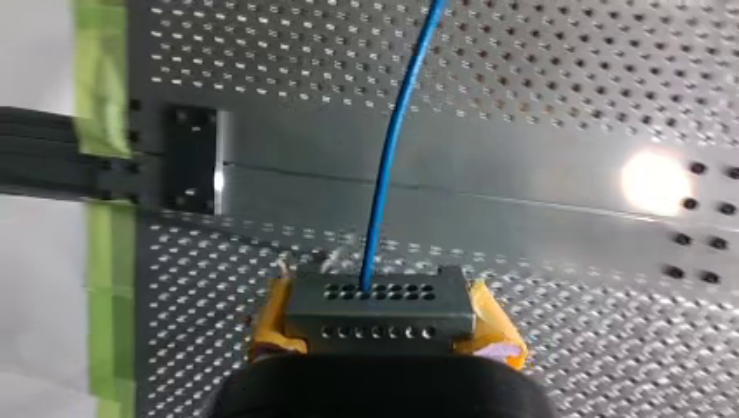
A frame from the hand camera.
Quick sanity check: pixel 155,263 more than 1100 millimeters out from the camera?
Nope.
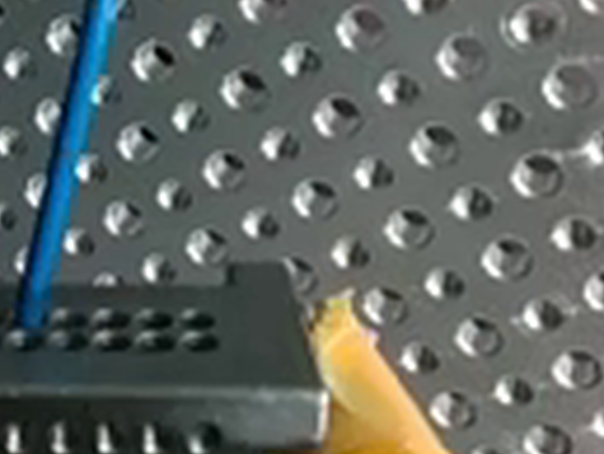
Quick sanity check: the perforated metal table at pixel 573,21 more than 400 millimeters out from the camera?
Nope.
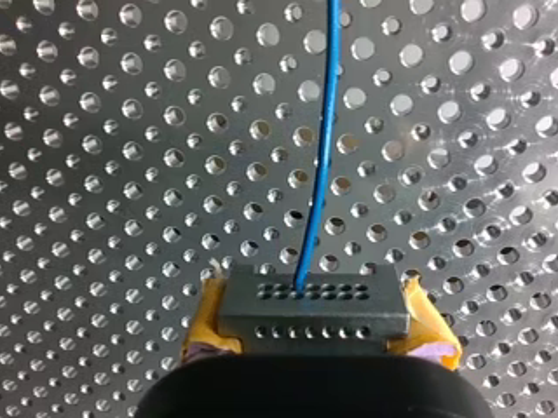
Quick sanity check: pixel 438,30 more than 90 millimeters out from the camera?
Yep.
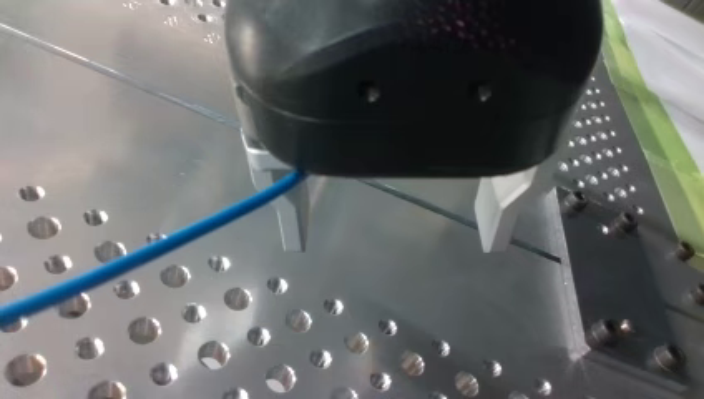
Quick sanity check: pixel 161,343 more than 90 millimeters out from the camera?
Yep.
